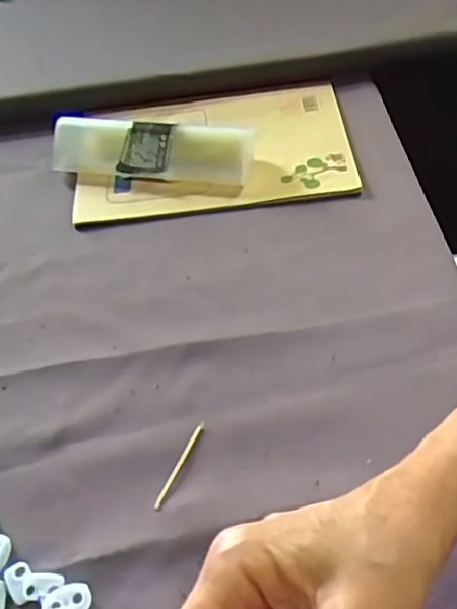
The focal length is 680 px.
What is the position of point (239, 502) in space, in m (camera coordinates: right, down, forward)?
(0.005, 0.101, 0.342)

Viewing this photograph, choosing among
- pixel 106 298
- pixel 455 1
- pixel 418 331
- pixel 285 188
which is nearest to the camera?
pixel 418 331

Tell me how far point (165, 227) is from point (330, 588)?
1.075 feet

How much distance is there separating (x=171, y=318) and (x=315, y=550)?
0.235 m

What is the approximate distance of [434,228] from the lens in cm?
44.6

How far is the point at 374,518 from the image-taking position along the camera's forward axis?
0.227 metres

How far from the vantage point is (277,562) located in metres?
0.218

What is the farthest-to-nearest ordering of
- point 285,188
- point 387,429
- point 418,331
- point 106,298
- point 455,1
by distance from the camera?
1. point 455,1
2. point 285,188
3. point 106,298
4. point 418,331
5. point 387,429

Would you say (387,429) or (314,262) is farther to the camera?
(314,262)

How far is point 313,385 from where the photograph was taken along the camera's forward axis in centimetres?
38.4

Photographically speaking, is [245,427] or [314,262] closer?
[245,427]

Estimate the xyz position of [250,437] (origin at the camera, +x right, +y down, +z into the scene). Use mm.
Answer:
(12, 72, 367)

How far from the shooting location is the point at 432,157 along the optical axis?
2.198ft

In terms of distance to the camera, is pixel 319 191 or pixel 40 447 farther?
pixel 319 191

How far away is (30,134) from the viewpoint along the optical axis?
0.612 metres

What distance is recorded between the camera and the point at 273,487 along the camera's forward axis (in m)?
0.346

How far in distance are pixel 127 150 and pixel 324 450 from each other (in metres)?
0.291

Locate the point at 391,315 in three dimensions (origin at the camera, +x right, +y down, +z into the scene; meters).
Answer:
(0.099, 0.007, 0.412)

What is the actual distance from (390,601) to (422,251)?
0.892ft

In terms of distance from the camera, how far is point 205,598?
216 millimetres

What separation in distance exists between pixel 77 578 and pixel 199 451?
8.7 centimetres

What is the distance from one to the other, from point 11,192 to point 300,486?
1.102 ft

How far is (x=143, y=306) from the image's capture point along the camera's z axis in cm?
44.5
